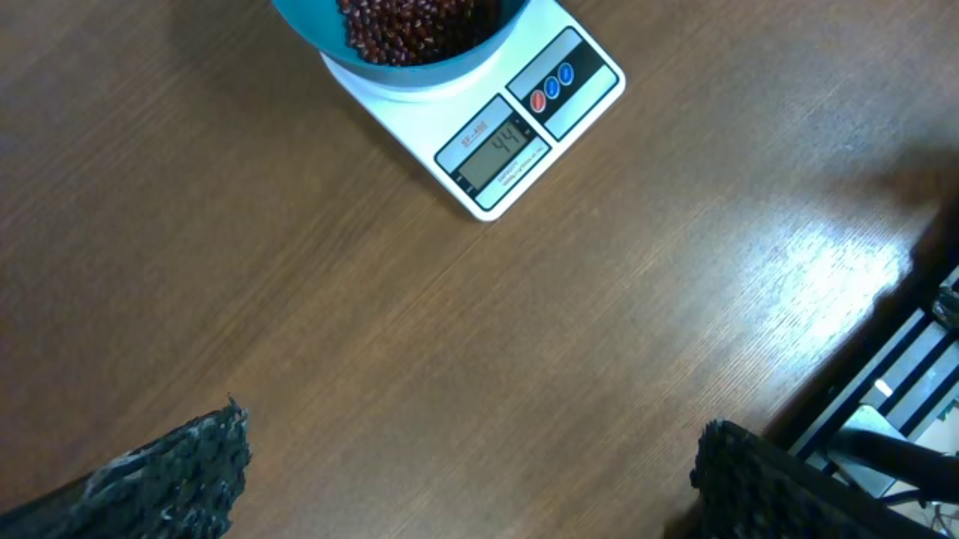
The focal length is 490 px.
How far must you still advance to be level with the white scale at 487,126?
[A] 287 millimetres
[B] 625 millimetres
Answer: [A] 287 millimetres
